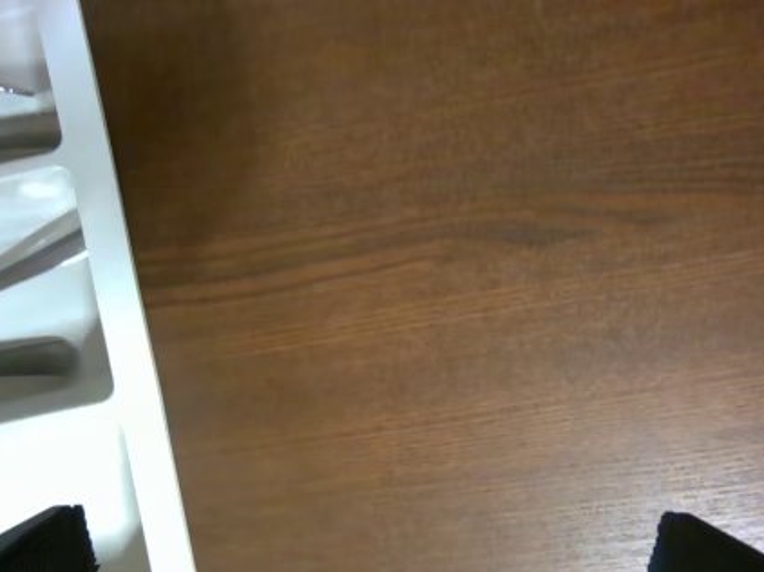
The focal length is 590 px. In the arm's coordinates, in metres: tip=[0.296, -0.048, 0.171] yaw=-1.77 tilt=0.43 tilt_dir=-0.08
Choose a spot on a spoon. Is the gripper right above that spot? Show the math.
Spoon: at (35, 359)
Going straight down, the gripper lands at: (388, 396)
Error right in the picture: about -0.174 m
Error up in the picture: about 0.016 m
Picture right, in the arm's axes = (cos(yaw), sin(yaw)) = (cos(-1.77), sin(-1.77)) = (-0.198, -0.980)
Picture up, in the arm's axes = (-sin(yaw), cos(yaw)) = (0.980, -0.198)
Move = error right * picture right + error up * picture up = -0.174 * (-0.198, -0.980) + 0.016 * (0.980, -0.198) = (0.050, 0.167) m
New position = tip + move = (0.296, -0.048) + (0.050, 0.167) = (0.346, 0.119) m
Distance to move = sqrt(0.050^2 + 0.167^2) = 0.174 m
Lined up (within 0.02 m)? 0.174 >= 0.02, so no
